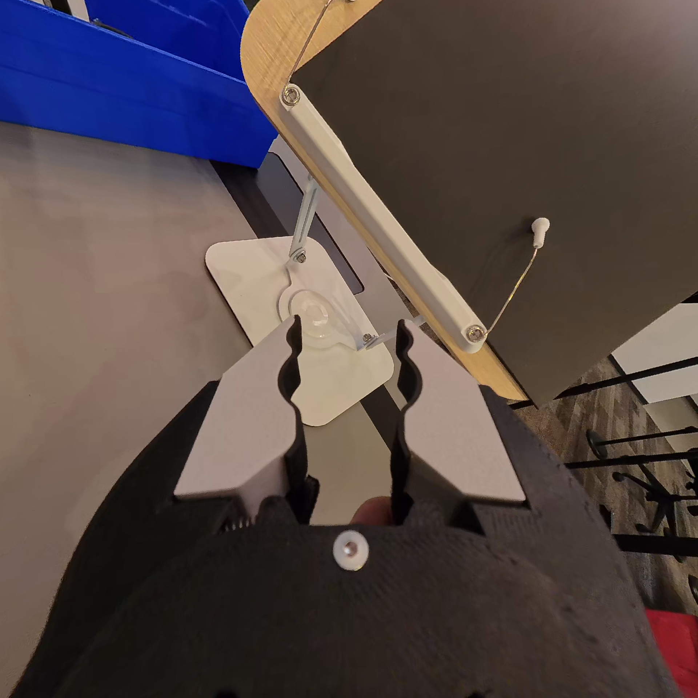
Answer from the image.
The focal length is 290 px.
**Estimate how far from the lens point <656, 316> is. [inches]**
About 8.1 inches.

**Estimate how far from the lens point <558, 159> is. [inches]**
About 7.9 inches.

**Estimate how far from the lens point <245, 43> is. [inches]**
About 7.9 inches.

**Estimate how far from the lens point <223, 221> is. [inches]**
About 13.4 inches.

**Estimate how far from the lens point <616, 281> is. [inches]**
About 8.0 inches.

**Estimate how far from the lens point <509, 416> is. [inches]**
About 3.2 inches.

